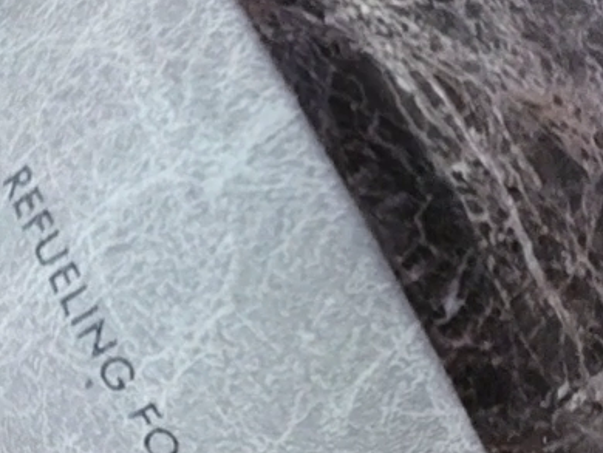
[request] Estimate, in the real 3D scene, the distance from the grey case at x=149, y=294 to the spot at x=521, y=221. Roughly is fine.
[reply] 7 centimetres
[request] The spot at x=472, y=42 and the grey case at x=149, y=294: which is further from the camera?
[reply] The spot at x=472, y=42
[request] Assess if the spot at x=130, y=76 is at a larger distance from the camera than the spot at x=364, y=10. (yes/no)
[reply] No
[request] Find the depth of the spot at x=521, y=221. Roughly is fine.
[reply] 9 centimetres
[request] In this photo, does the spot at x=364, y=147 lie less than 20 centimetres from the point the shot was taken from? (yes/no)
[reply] Yes
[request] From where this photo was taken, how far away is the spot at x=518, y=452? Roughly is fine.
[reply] 9 centimetres
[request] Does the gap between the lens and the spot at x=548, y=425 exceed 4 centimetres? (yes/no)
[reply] Yes
